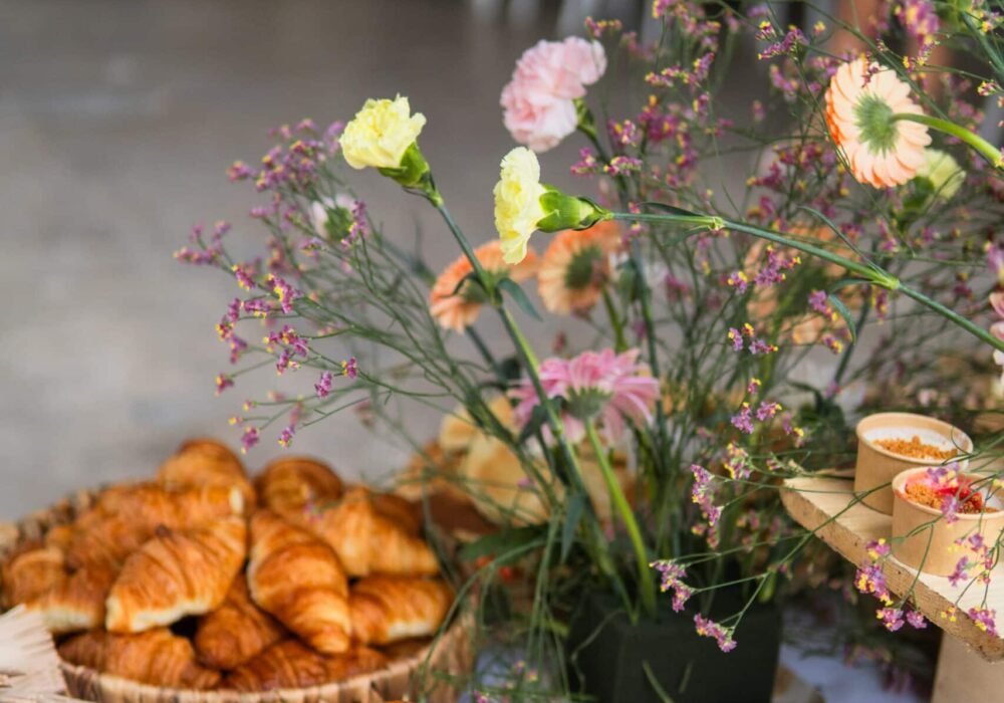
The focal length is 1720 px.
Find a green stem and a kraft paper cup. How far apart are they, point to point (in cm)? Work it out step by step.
Green stem: at (547, 405), depth: about 101.8 cm
Kraft paper cup: at (893, 463), depth: about 96.0 cm
Gap across the image: about 19.3 cm
Depth gap = 101.8 - 96.0 = 5.8 cm
Distance = sqrt(gap across the image^2 + depth gap^2) = sqrt(19.3^2 + 5.8^2) = 20.2 cm
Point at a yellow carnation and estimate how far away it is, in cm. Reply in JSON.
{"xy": [518, 203], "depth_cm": 85.3}
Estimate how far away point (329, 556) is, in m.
1.20
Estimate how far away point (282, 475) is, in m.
1.31
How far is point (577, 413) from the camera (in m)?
1.05
